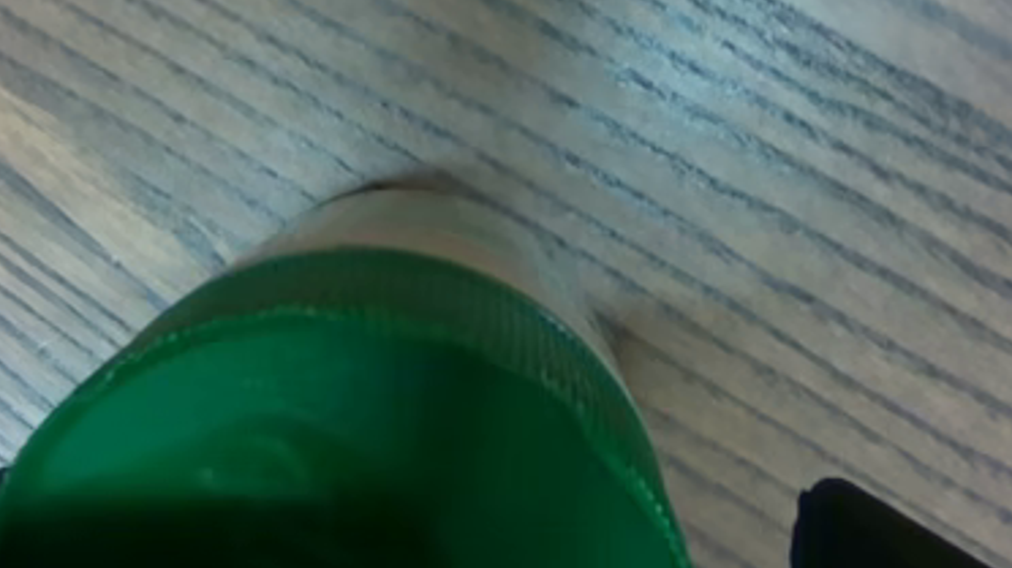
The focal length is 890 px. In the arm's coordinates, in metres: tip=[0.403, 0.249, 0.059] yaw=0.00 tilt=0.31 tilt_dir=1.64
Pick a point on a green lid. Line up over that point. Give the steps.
Green lid: at (333, 498)
Going straight down, the gripper lands at: (442, 521)
Gap right in the picture ≈ -0.008 m
Gap up in the picture ≈ 0.014 m
Picture right, in the arm's axes = (cos(yaw), sin(yaw)) = (cos(0.00), sin(0.00)) = (1.000, 0.000)
Picture up, in the arm's axes = (-sin(yaw), cos(yaw)) = (0.000, 1.000)
Move = gap right * picture right + gap up * picture up = -0.008 * (1.000, 0.000) + 0.014 * (0.000, 1.000) = (-0.008, 0.014) m
New position = tip + move = (0.403, 0.249) + (-0.008, 0.014) = (0.395, 0.263) m
Length of the move = sqrt((-0.008)^2 + 0.014^2) = 0.016 m
Already lined up (within 0.02 m)? 0.016 < 0.02, so yes
